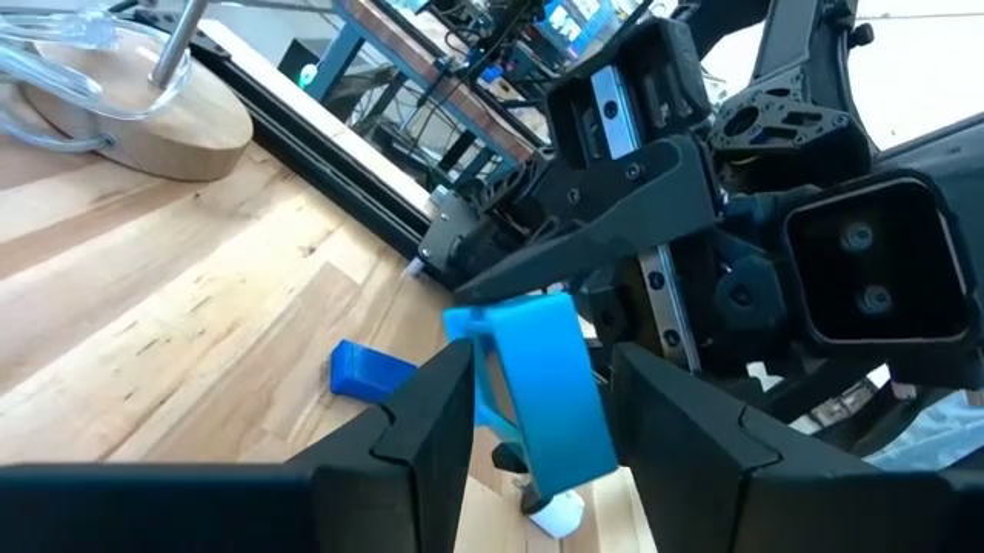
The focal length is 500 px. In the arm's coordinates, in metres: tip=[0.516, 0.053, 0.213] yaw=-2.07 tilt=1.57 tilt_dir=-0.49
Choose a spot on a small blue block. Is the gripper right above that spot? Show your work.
Small blue block: at (371, 374)
Going straight down, the gripper lands at: (502, 407)
Offset right in the picture ≈ 0.002 m
Offset up in the picture ≈ 0.193 m
Picture right, in the arm's axes = (cos(yaw), sin(yaw)) = (cos(-2.07), sin(-2.07)) = (-0.479, -0.878)
Picture up, in the arm's axes = (-sin(yaw), cos(yaw)) = (0.878, -0.479)
Move = offset right * picture right + offset up * picture up = 0.002 * (-0.479, -0.878) + 0.193 * (0.878, -0.479) = (0.168, -0.094) m
Goal = tip + move = (0.516, 0.053) + (0.168, -0.094) = (0.684, -0.041) m
Length of the move = sqrt(0.168^2 + (-0.094)^2) = 0.193 m
Lined up (within 0.02 m)? 0.193 >= 0.02, so no
